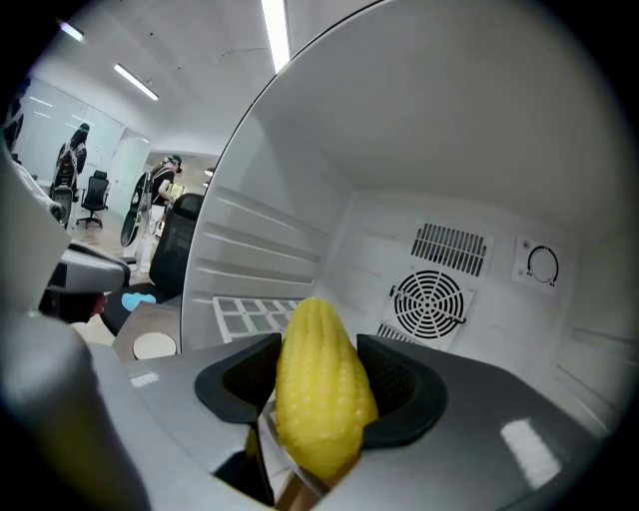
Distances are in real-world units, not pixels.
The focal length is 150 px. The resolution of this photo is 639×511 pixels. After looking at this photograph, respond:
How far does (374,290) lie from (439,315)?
92 mm

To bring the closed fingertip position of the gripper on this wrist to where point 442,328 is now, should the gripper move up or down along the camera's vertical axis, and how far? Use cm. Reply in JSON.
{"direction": "down", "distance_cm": 3.0}

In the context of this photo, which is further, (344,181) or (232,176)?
(344,181)

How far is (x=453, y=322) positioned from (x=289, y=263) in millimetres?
229

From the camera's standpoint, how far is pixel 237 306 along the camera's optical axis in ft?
0.54

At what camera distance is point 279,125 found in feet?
0.46

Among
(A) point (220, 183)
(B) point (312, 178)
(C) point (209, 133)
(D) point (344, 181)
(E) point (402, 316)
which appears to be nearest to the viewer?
(A) point (220, 183)

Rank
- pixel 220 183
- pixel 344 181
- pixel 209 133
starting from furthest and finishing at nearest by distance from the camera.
pixel 209 133, pixel 344 181, pixel 220 183

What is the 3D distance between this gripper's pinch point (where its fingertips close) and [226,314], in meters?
0.10

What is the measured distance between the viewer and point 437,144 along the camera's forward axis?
0.09m

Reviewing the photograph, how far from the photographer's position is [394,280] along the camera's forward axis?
0.632ft

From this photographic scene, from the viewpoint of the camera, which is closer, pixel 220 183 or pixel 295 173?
pixel 220 183

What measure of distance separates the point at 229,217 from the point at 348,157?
162mm

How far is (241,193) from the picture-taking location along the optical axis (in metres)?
0.15

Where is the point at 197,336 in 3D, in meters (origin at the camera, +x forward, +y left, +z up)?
(0.155, 0.164, -0.108)

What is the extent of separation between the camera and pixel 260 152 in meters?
0.15

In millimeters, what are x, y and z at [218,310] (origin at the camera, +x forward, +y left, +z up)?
(141, 110, -59)

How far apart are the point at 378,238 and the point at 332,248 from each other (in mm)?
83

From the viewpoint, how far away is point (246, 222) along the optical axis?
0.541 ft

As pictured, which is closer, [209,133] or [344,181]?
[344,181]

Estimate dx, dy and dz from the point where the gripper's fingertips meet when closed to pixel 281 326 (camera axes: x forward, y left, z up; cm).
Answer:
(6.0, 3.8, -3.0)

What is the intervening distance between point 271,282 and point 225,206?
0.12 metres

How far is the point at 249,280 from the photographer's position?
18.8cm

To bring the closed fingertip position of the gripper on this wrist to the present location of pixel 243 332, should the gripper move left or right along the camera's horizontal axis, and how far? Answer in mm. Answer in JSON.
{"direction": "left", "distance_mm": 67}

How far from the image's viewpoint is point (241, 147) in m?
0.13

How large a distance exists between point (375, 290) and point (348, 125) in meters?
0.21

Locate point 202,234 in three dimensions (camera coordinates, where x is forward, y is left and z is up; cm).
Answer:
(13.8, 12.6, 2.4)
